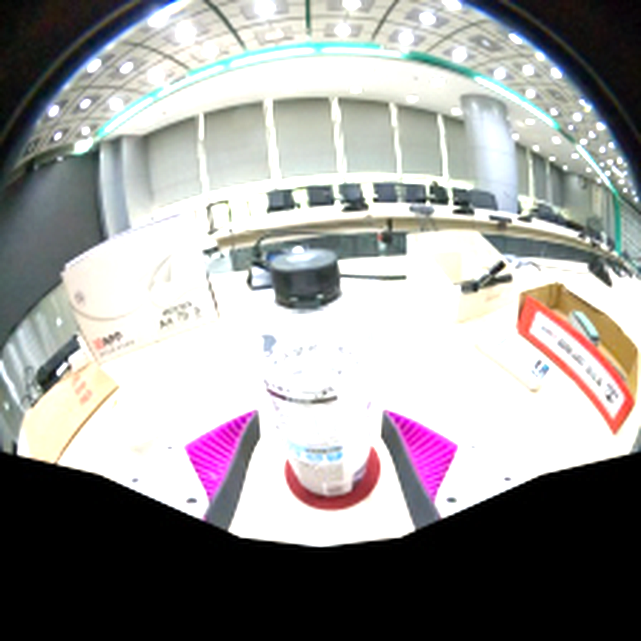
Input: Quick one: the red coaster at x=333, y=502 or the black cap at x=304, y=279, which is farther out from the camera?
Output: My answer is the red coaster.
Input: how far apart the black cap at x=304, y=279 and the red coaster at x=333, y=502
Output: Around 0.189 metres, point to point.
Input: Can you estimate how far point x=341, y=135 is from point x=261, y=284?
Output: Best guess: 5.094 metres.
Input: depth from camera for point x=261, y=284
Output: The depth is 0.597 metres.
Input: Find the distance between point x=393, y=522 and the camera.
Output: Looks like 0.148 metres.
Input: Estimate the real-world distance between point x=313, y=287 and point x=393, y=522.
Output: ~0.199 metres
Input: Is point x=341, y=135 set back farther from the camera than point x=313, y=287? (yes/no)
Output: yes
